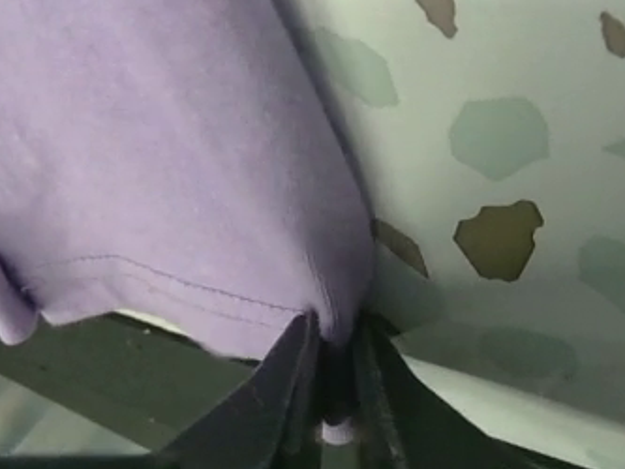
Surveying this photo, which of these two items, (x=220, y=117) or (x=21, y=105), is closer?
(x=220, y=117)

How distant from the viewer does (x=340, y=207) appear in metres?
0.12

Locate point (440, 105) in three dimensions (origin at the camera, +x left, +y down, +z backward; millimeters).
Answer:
(-16, -16, -92)

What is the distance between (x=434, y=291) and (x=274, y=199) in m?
0.03

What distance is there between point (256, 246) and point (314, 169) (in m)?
0.03

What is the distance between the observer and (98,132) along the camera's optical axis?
0.460ft

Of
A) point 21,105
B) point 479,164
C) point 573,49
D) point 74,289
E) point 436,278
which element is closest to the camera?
point 573,49

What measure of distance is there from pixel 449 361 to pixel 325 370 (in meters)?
0.02

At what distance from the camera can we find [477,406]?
14.7 cm

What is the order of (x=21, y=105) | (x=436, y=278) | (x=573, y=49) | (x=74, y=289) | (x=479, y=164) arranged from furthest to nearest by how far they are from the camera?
(x=74, y=289) → (x=21, y=105) → (x=436, y=278) → (x=479, y=164) → (x=573, y=49)

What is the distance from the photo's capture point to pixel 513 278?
4.35 inches

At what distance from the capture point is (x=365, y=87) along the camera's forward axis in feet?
0.32

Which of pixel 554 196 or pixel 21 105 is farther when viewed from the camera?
pixel 21 105

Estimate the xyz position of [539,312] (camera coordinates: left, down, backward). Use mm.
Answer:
(-35, 12, -113)

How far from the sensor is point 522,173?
93mm

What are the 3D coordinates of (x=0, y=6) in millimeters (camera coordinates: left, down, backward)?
(54, -39, -129)

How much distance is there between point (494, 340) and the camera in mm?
127

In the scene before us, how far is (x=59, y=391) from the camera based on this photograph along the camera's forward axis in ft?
1.24

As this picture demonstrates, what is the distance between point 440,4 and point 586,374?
68 mm

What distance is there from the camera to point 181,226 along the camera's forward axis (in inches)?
5.82

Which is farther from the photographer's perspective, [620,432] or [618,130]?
[620,432]

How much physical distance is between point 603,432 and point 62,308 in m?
0.15
